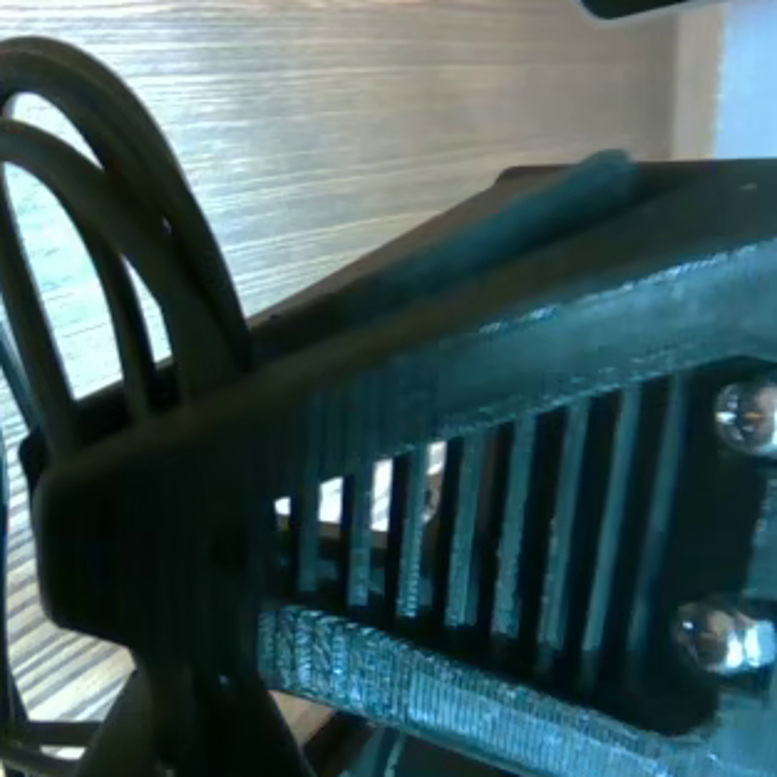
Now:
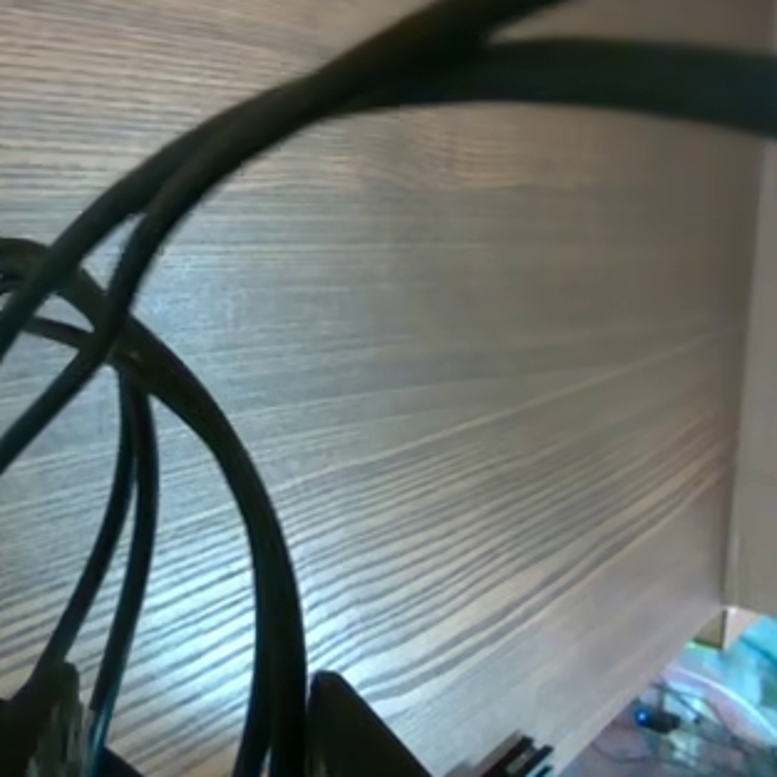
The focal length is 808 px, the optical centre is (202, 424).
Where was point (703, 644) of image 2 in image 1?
hidden
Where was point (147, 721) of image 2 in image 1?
hidden
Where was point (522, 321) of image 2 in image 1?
[448, 149]
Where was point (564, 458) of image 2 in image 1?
hidden
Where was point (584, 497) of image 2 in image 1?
hidden
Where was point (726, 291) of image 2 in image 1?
[654, 108]
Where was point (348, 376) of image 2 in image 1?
[270, 216]
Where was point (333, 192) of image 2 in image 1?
[233, 14]
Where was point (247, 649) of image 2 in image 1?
hidden
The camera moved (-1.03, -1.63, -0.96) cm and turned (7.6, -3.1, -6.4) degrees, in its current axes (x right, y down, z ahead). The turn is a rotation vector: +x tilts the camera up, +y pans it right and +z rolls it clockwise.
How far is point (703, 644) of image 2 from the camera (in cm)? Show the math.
In image 1: hidden, so can't triangulate
Estimated depth ≈ 75.1 cm
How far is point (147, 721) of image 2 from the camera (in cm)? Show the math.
In image 1: hidden, so can't triangulate
Estimated depth ≈ 30.1 cm
